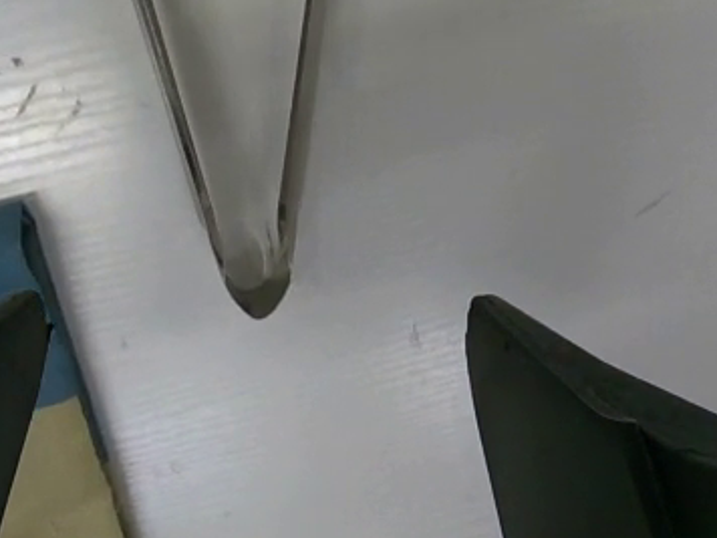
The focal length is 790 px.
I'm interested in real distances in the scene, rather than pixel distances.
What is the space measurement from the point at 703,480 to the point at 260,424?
0.670ft

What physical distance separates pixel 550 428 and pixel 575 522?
0.040 feet

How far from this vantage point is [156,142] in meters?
0.231

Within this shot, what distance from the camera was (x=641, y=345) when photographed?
0.275 m

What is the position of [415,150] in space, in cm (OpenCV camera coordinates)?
(1.7, -3.7, 24.5)

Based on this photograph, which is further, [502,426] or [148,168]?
[148,168]

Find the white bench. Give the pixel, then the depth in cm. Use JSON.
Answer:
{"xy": [589, 37], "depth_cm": 24.3}

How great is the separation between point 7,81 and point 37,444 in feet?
0.366

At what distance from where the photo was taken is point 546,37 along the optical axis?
0.241m

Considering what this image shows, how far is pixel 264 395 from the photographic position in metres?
0.260

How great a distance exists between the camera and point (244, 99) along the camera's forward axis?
9.13 inches

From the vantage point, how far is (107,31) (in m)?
0.220

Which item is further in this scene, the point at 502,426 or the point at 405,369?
the point at 405,369

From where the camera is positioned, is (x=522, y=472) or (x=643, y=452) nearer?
(x=643, y=452)

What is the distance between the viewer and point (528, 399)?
0.381 feet

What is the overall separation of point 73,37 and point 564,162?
0.507 ft

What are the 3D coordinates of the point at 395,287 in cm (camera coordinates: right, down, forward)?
(1.1, 0.5, 25.6)

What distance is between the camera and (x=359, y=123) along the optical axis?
239 mm
